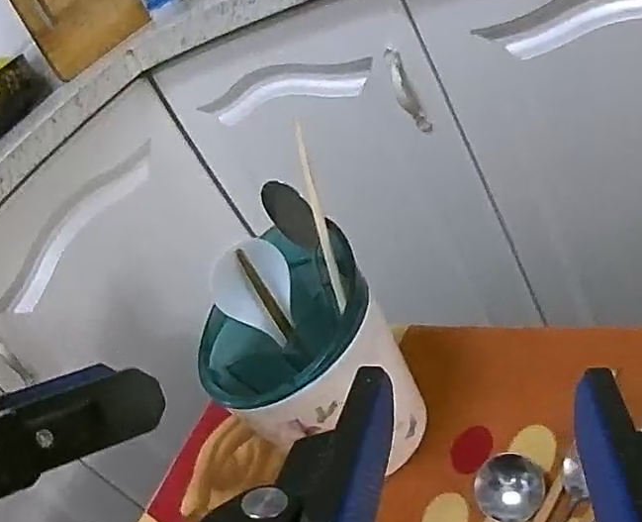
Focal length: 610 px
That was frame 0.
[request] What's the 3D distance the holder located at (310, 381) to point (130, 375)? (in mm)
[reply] ~164 millimeters
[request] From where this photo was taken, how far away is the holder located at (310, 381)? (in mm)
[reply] ~320 millimeters
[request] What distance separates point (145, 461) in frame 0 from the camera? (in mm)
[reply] ~861 millimeters
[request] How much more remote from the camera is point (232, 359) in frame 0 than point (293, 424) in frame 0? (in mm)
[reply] ~60 millimeters
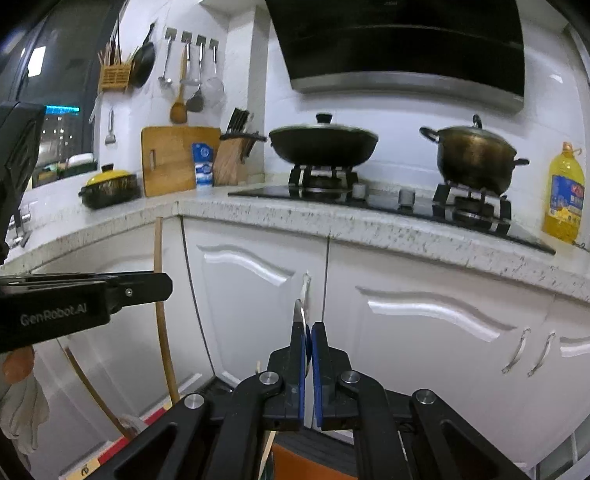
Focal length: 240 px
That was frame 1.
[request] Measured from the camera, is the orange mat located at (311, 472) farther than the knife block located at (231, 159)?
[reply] no
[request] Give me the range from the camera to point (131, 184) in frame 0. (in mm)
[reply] ~863 millimeters
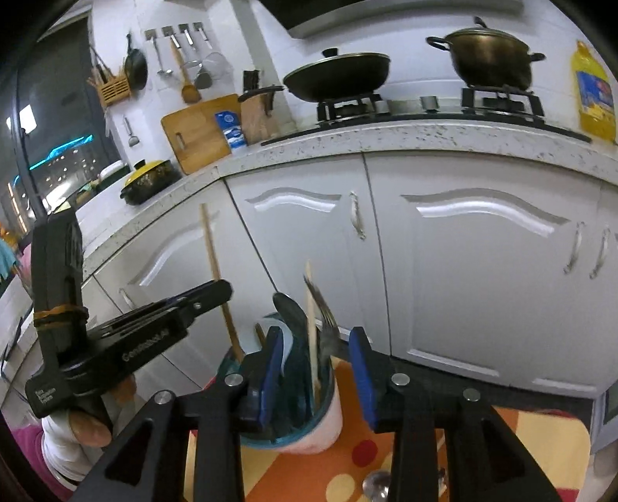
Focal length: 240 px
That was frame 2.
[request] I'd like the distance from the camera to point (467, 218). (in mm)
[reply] ~347 millimeters
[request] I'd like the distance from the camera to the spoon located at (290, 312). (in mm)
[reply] ~198 millimeters
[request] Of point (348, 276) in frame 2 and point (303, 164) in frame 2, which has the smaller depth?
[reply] point (303, 164) in frame 2
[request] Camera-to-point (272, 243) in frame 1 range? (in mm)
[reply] ~492 millimeters
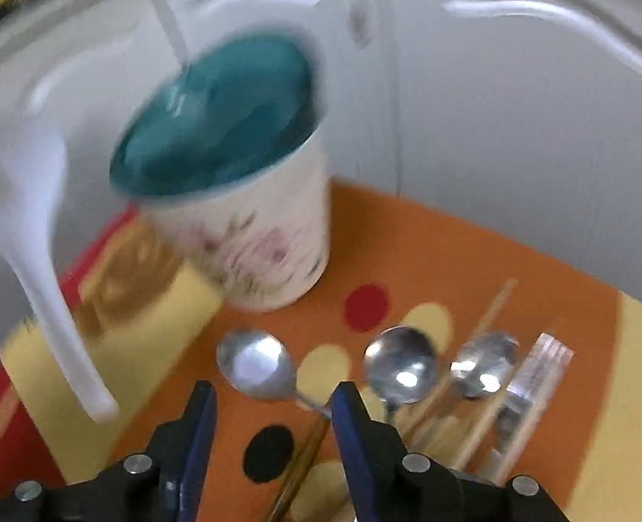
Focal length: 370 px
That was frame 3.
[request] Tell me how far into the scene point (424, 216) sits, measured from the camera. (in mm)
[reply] ~279 millimeters
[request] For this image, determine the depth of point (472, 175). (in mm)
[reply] ~544 millimeters
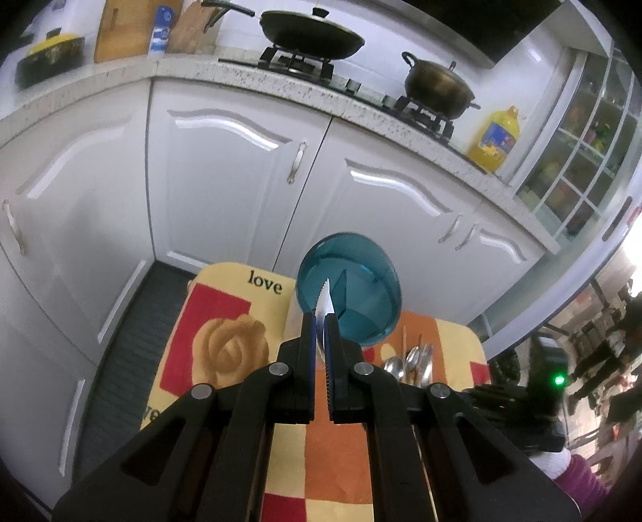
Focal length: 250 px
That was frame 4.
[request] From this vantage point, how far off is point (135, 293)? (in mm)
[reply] ~702 millimeters
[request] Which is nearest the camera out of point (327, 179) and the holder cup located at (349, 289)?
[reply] the holder cup located at (349, 289)
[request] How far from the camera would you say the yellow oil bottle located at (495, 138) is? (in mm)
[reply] ~756 millimeters
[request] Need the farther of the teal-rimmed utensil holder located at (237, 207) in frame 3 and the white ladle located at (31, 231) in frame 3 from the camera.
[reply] the teal-rimmed utensil holder
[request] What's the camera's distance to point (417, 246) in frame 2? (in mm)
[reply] ~448 millimeters
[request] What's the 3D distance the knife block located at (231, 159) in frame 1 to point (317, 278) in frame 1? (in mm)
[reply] ~690 millimeters
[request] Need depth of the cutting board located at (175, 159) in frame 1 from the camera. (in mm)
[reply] ~843 millimeters
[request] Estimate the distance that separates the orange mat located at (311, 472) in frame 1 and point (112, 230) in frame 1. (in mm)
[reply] ~608 millimeters
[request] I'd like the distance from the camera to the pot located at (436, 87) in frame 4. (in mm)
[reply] ~531 millimeters
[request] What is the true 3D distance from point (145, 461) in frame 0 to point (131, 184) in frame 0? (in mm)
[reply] ~402 millimeters
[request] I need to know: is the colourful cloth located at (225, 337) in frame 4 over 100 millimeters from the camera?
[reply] yes
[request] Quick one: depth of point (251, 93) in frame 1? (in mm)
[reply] ~949 millimeters
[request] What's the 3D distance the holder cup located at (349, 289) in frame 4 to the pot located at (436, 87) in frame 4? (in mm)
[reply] ~680 millimeters
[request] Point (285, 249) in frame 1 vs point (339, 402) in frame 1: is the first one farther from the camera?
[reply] yes
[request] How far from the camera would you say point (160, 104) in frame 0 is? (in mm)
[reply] ~897 millimeters
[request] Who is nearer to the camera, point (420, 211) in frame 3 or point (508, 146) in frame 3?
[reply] point (420, 211) in frame 3
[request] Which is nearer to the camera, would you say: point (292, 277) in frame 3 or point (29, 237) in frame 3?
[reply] point (29, 237) in frame 3
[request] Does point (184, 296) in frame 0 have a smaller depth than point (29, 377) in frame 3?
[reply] no
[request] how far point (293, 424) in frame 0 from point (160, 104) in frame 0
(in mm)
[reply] ~688 millimeters
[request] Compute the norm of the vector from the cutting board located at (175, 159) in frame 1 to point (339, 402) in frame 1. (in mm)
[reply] ~997 millimeters
